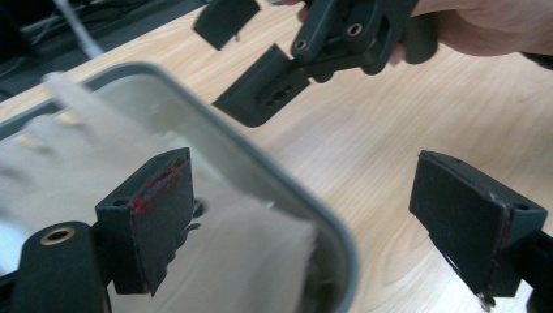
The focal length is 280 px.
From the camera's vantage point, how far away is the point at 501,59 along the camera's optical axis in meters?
0.37

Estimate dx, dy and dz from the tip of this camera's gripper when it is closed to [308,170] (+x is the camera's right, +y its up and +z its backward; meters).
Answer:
(0.022, -0.006, -0.171)

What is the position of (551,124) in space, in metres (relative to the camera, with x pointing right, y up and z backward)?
(0.294, 0.035, -0.302)

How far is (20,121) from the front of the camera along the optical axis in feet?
0.75

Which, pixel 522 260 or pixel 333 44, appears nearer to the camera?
pixel 522 260

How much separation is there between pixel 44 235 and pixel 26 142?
231 millimetres

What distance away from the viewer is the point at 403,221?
0.25m

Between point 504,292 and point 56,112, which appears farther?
point 56,112

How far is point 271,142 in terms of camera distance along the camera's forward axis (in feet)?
1.01

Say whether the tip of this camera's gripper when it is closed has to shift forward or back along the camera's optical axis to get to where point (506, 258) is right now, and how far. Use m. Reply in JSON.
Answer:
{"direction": "back", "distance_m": 0.048}

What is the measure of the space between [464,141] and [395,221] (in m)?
0.13

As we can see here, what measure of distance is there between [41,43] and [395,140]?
6.514 feet

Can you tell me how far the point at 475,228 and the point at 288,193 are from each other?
11.7 cm

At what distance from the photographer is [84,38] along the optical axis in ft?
4.67

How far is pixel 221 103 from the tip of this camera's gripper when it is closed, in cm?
4.8

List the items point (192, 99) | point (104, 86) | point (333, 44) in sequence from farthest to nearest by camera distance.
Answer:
point (104, 86), point (192, 99), point (333, 44)

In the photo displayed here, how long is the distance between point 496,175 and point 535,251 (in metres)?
0.26

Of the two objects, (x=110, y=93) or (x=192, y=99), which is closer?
(x=192, y=99)

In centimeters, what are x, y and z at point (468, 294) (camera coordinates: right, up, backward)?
(14.6, -10.4, -21.3)

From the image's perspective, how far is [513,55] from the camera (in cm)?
37.0

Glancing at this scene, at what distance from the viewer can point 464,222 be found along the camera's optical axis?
75 millimetres

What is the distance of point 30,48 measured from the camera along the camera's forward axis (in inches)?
58.61

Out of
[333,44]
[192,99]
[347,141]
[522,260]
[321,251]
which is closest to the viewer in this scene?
[522,260]

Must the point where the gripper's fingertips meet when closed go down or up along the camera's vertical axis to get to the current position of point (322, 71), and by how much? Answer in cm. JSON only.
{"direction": "up", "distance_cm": 4.2}

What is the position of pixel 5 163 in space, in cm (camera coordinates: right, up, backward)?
(-21.6, -0.5, -22.5)

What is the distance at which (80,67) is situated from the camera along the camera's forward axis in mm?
408

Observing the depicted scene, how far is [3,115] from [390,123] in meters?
0.47
